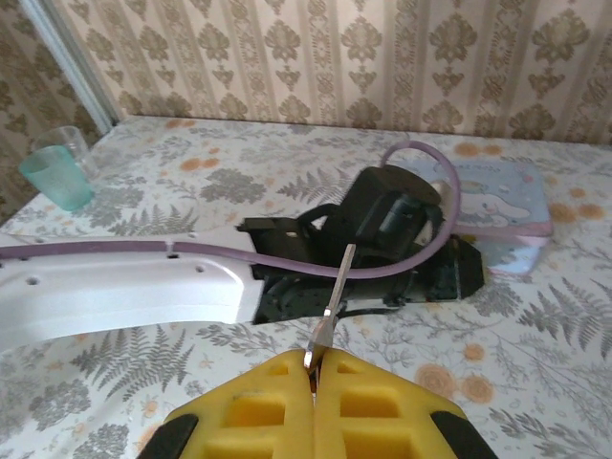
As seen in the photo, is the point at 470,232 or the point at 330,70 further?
the point at 330,70

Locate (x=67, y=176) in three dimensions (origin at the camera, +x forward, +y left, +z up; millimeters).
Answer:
(625, 408, 89)

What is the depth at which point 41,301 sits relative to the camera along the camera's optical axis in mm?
213

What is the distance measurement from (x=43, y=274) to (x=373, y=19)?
0.570 m

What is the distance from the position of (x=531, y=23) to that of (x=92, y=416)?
0.750 m

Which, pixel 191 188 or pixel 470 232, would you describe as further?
pixel 191 188

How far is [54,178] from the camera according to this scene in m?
0.609

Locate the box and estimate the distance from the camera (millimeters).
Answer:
(504, 204), 432 millimeters

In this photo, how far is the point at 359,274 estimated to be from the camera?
28.4 cm

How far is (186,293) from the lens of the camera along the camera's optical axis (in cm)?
25.0

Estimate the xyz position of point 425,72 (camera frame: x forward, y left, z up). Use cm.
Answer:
(61.2, -19.2, 25.9)

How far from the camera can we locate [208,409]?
0.066m

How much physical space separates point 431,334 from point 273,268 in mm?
241

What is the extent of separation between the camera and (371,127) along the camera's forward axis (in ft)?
2.352

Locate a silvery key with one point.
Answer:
(335, 287)

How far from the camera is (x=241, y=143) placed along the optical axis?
73.9 cm

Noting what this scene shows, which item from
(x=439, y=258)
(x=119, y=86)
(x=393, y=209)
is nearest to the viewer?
(x=393, y=209)

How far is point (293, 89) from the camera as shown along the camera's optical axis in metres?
0.715

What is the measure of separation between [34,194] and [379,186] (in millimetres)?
827
